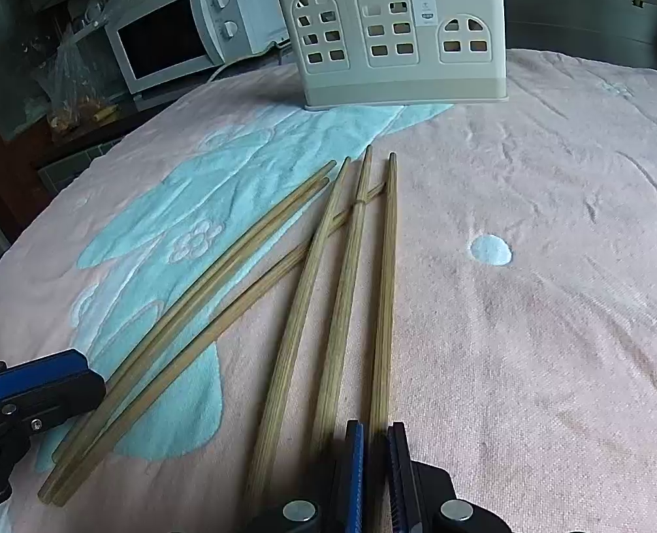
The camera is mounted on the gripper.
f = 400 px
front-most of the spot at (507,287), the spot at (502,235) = the spot at (507,287)
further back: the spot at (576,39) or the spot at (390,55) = the spot at (576,39)
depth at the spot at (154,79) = 36.5 inches
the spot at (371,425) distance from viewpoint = 4.9 inches
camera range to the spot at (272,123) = 14.7 inches
